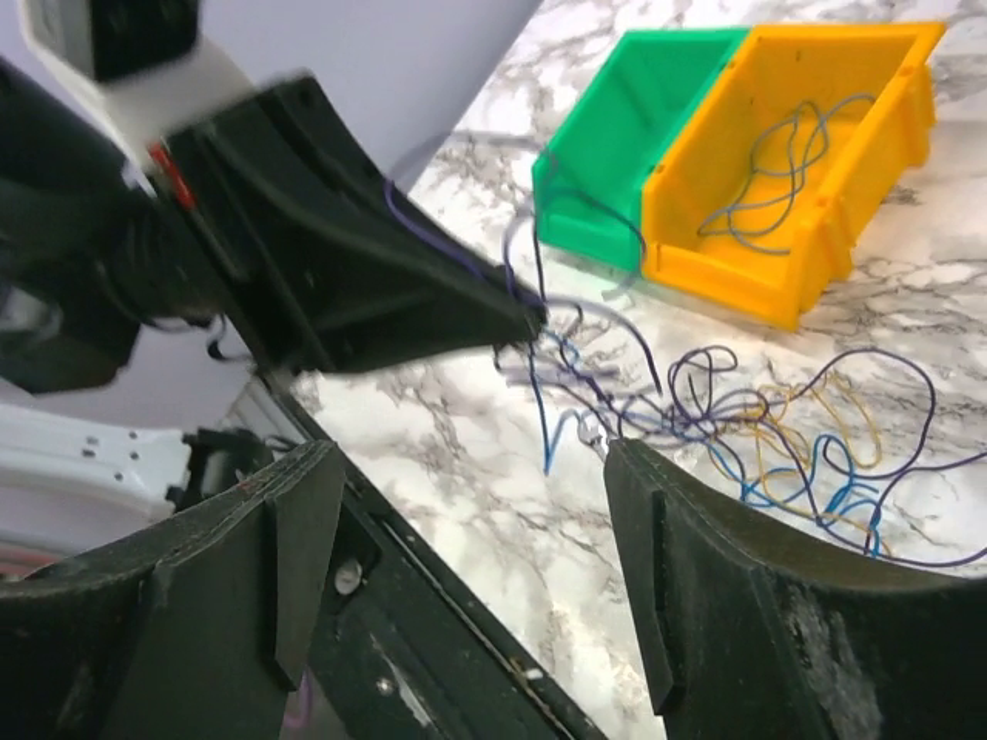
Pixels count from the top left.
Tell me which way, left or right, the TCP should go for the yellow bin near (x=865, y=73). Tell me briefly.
Looks like right.
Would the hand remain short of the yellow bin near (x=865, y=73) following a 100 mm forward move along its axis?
Yes.
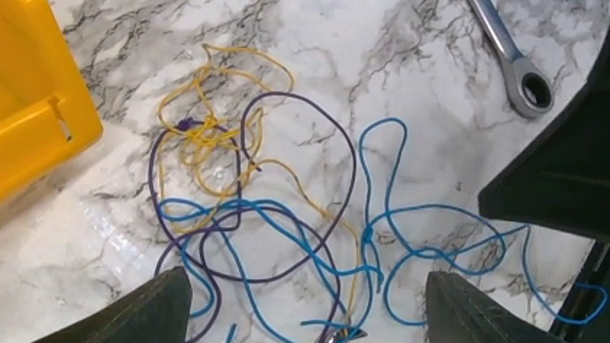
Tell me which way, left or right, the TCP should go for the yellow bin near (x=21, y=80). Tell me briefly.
Looks like left.
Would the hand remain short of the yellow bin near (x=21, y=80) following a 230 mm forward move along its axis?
No.
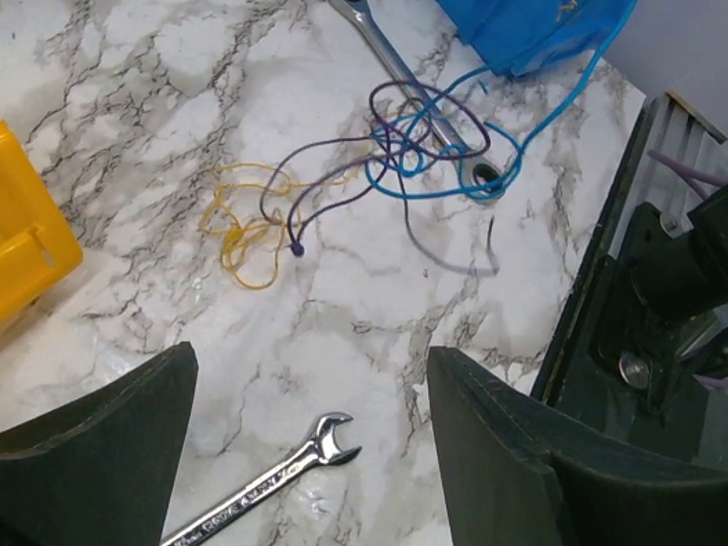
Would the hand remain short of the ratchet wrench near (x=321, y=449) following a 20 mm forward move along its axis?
Yes.
